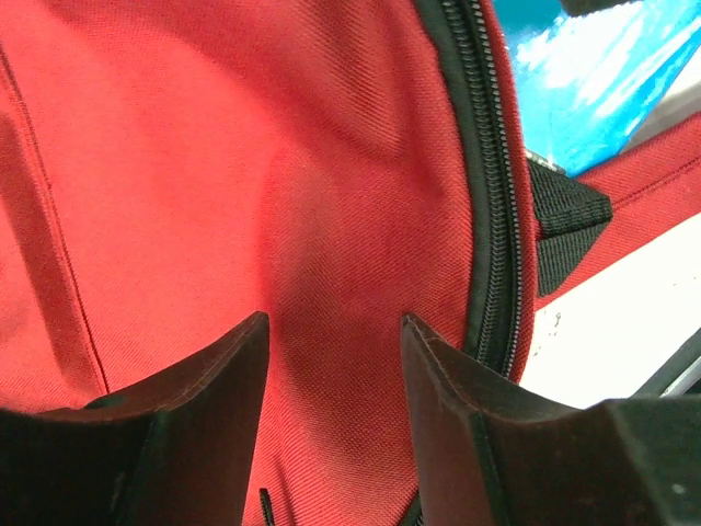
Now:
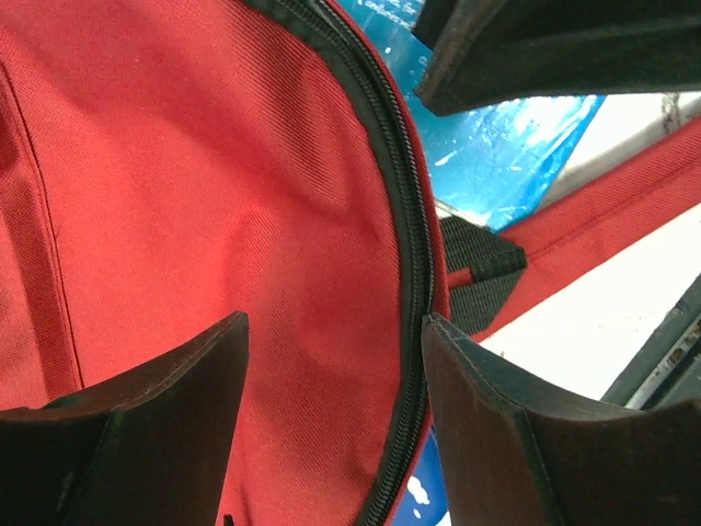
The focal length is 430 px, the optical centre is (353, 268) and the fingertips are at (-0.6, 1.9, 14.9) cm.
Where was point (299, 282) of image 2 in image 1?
[341, 236]
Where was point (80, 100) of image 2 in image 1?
[63, 9]
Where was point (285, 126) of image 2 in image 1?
[326, 43]
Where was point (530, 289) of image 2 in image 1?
[610, 245]
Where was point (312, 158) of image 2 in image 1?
[361, 84]
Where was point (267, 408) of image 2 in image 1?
[306, 380]
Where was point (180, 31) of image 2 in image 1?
out of view
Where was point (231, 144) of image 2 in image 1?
[256, 66]
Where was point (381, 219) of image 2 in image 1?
[449, 166]
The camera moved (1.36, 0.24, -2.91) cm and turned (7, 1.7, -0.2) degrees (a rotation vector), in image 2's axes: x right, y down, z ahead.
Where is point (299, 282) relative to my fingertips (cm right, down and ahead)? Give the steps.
Match in image 1: (341, 236)
Lens distortion: small
Without the rotation = (341, 236) rotated by (-7, -1.7, 0.2) degrees = (328, 289)
Disparity in x = 328 - 299 = 29 px
Pixels from centre = 328 - 353 = -25 px
Depth = (focal length · move right - pixels from centre · move ahead) / disparity = (430 · 1.36 - (-25) · (-2.91)) / 29 = (584.8 - 72.75) / 29 = 512.05 / 29 = 17.7 cm
Right of the camera = (x - centre x) · depth / focal length = (299 - 353) · 17.7 / 430 = -2.2 cm
Down from the camera = (y - centre y) · depth / focal length = (282 - 268) · 17.7 / 430 = 0.6 cm
From the fingertips = (right, down, depth) - fingertips = (-2.2, 0.6, 17.7) - (-0.6, 1.9, 14.9) = (-1.6, -1.3, 2.8) cm
Between the fingers? no
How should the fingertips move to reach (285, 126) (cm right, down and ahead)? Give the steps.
Match in image 1: (326, 43)
Lens distortion: small
Without the rotation = (326, 43) rotated by (-7, -1.7, 0.2) degrees = (316, 106)
Disparity in x = 316 - 285 = 31 px
Pixels from centre = 316 - 353 = -37 px
Depth = (focal length · move right - pixels from centre · move ahead) / disparity = (430 · 1.36 - (-37) · (-2.91)) / 31 = (584.8 - 107.67) / 31 = 477.13 / 31 = 15.4 cm
Right of the camera = (x - centre x) · depth / focal length = (285 - 353) · 15.4 / 430 = -2.4 cm
Down from the camera = (y - centre y) · depth / focal length = (126 - 268) · 15.4 / 430 = -5.1 cm
From the fingertips = (right, down, depth) - fingertips = (-2.4, -5.1, 15.4) - (-0.6, 1.9, 14.9) = (-1.8, -7.0, 0.5) cm
Between the fingers? no
